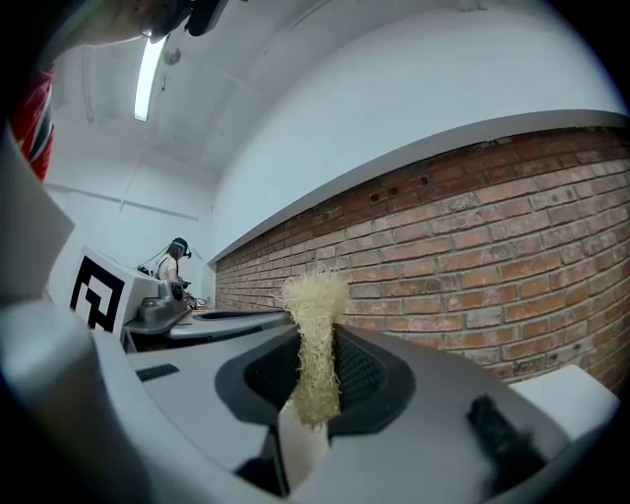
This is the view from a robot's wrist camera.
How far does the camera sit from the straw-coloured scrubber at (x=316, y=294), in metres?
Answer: 0.098
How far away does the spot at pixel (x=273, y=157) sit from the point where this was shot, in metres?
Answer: 0.925
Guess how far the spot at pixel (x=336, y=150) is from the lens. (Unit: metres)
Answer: 0.542
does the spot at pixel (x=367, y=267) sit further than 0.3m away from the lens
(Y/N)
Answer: Y
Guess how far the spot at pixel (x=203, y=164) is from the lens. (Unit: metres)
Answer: 2.107
